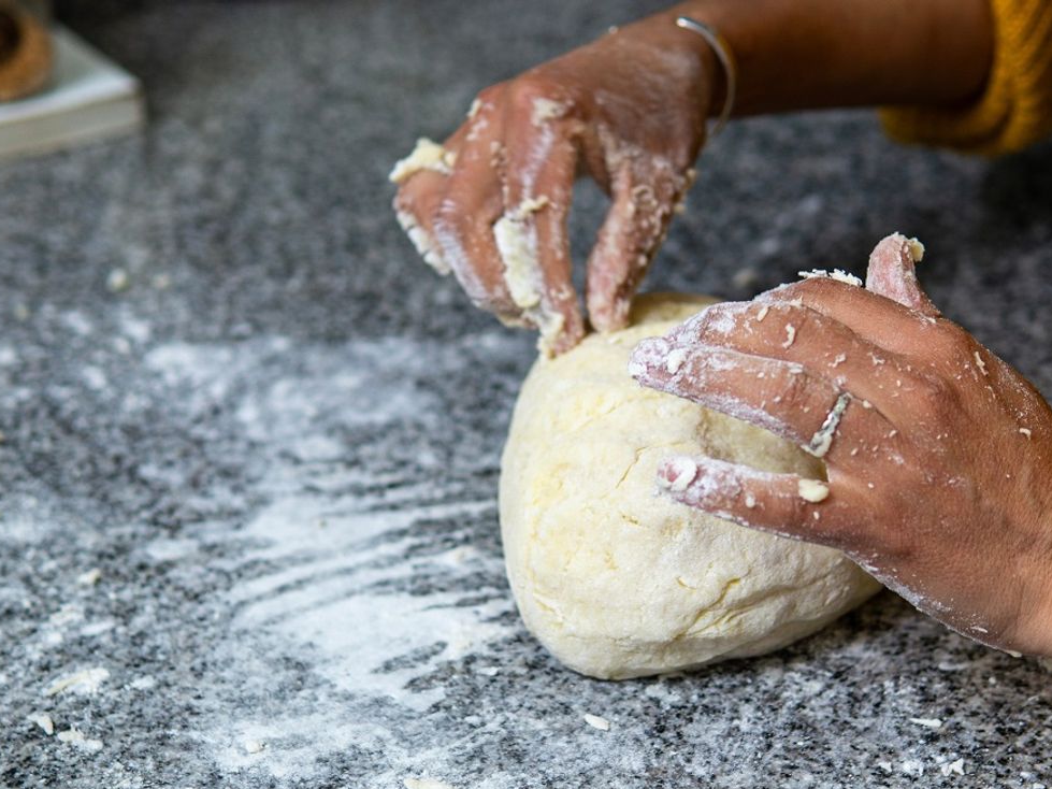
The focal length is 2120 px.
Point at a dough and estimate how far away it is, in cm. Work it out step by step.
Position in the image: (638, 538)
Edge pixels: (526, 381), (760, 653)
Apparent size = sqrt((760 - 526)^2 + (653 - 381)^2) = 359 px
Physical size ≈ 13.6 cm
Distance from the camera = focal length * physical size / apparent size = 2120 * 13.6 / 359 = 80.3 cm
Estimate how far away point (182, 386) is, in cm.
100.6
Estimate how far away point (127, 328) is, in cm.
105.2
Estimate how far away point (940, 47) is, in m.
1.010
